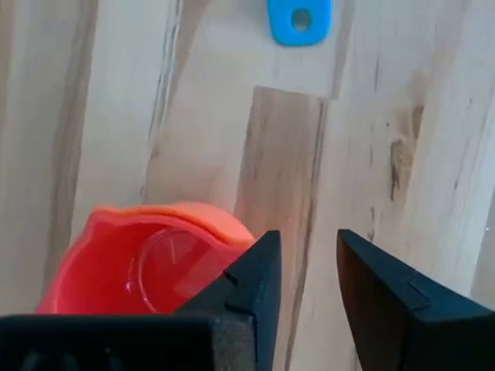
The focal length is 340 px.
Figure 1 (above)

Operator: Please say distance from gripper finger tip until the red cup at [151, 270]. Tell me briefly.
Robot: About 107 mm from the red cup at [151, 270].
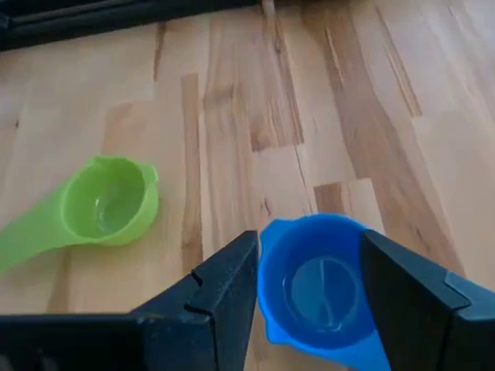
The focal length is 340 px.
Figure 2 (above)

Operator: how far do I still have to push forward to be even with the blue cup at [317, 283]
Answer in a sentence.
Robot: It's 91 mm.
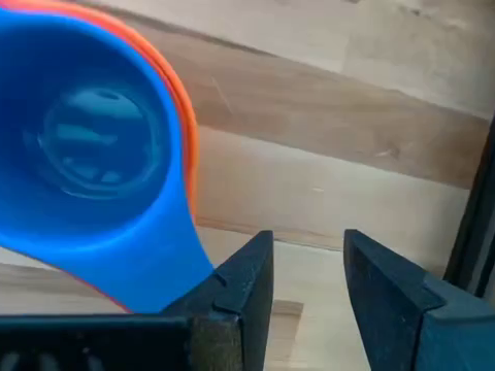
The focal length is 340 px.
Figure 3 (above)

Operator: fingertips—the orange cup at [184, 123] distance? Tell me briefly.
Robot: Something like 59 mm.
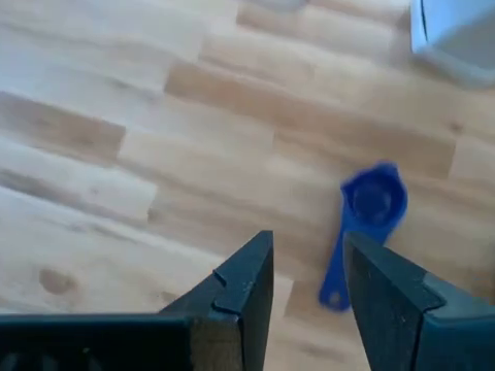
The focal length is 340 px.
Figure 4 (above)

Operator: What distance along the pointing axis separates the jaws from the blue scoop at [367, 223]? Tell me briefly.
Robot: Close to 161 mm.
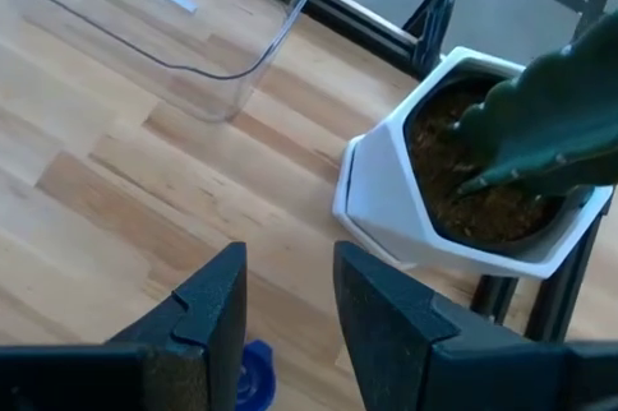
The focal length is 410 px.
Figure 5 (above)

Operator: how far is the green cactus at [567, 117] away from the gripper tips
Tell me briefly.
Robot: Around 140 mm to the green cactus at [567, 117].
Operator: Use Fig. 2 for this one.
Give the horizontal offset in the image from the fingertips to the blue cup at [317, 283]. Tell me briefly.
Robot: Looks like 14 mm to the right.
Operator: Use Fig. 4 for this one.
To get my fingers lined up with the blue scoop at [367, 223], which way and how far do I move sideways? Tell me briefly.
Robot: Around 64 mm to the right.
